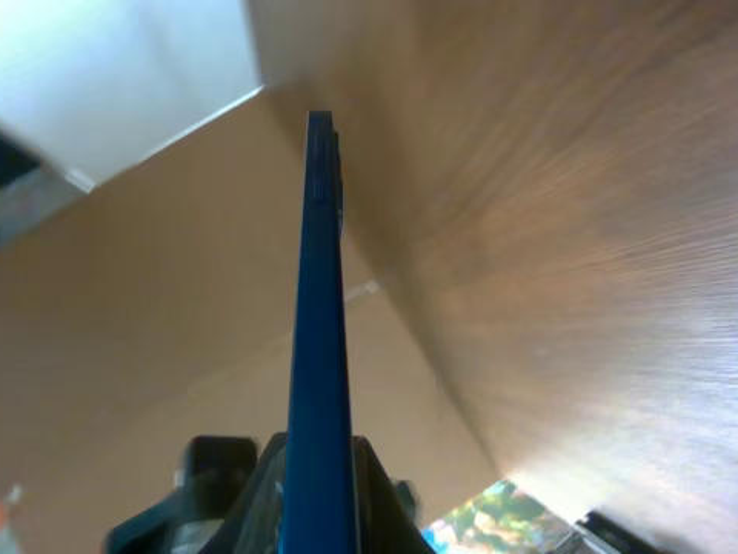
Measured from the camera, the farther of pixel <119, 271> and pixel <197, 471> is pixel <119, 271>.
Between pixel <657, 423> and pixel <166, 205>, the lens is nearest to pixel <657, 423>.
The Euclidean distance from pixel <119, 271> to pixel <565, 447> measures 0.753 metres.
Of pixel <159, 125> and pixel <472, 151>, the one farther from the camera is pixel <159, 125>.
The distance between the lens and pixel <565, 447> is 0.495 metres.
